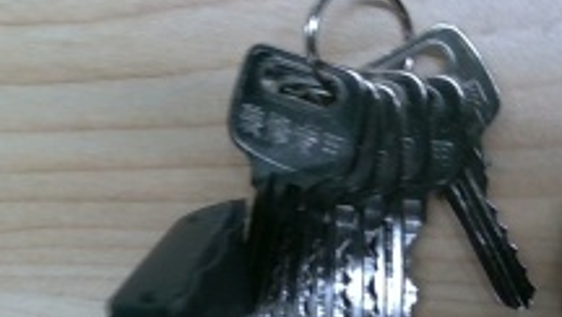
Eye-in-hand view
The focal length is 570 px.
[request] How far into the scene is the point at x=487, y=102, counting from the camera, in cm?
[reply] 9.5 cm
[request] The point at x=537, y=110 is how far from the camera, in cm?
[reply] 9.4 cm
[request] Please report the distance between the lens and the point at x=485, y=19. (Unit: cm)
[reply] 9.5 cm
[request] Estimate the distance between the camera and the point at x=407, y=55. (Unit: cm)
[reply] 9.7 cm
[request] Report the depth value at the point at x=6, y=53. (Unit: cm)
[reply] 11.0 cm
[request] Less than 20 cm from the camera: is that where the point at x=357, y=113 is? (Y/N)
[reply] Y
